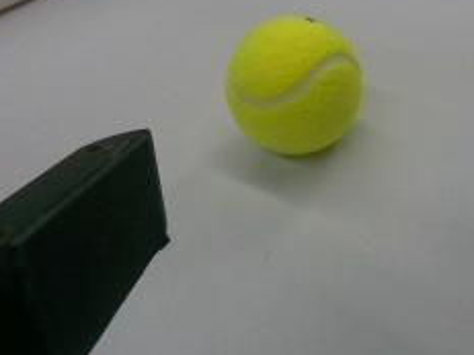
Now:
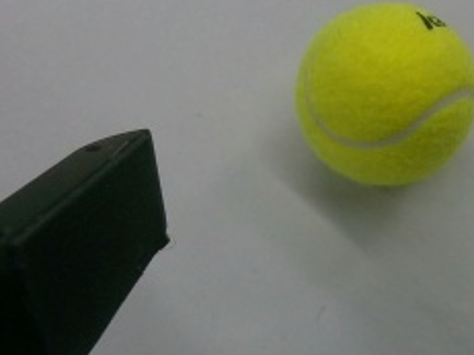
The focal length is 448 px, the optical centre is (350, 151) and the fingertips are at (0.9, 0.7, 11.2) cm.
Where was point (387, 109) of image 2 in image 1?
[287, 67]
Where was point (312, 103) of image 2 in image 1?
[236, 83]
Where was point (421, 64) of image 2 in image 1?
[307, 36]
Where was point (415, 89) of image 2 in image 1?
[305, 51]
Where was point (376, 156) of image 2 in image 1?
[289, 107]
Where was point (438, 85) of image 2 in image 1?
[321, 48]
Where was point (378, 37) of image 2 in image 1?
[275, 27]
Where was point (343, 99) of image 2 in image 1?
[256, 69]
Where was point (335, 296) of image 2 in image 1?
[277, 243]
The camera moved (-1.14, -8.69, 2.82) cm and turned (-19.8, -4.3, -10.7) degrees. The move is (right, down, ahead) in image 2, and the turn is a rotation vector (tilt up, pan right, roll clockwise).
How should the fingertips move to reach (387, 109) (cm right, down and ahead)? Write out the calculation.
Same point in image 1: (287, 67)
Lens distortion: small
Without the rotation = (287, 67) rotated by (19.8, 4.3, 10.7) degrees = (349, -119)
Disparity in y = -119 - 109 = -228 px
Pixels from centre = -119 - 151 = -270 px
Depth = (focal length * move down - pixels from centre * move ahead) / disparity = (448 * (-8.69) - (-270) * 2.82) / (-228) = (-3893.12 - (-761.4)) / (-228) = -3131.72 / (-228) = 13.7 cm
Right of the camera = (x - centre x) * depth / focal length = (387 - 350) * 13.7 / 448 = 1.1 cm
Down from the camera = (y - centre y) * depth / focal length = (109 - 151) * 13.7 / 448 = -1.3 cm
Offset = (right, down, depth) - fingertips = (1.1, -1.3, 13.7) - (0.9, 0.7, 11.2) = (0.2, -2.0, 2.5) cm
Between the fingers? no
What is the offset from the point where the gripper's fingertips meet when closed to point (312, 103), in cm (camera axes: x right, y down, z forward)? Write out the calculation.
Same point in image 1: (236, 83)
Lens distortion: small
Without the rotation = (236, 83) rotated by (19.8, 4.3, 10.7) degrees = (291, -108)
Disparity in y = -108 - 103 = -211 px
Pixels from centre = -108 - 151 = -259 px
Depth = (focal length * move down - pixels from centre * move ahead) / disparity = (448 * (-8.69) - (-259) * 2.82) / (-211) = (-3893.12 - (-730.38)) / (-211) = -3162.74 / (-211) = 15.0 cm
Right of the camera = (x - centre x) * depth / focal length = (312 - 350) * 15.0 / 448 = -1.3 cm
Down from the camera = (y - centre y) * depth / focal length = (103 - 151) * 15.0 / 448 = -1.6 cm
Offset = (right, down, depth) - fingertips = (-1.3, -1.6, 15.0) - (0.9, 0.7, 11.2) = (-2.2, -2.3, 3.8) cm
Between the fingers? no
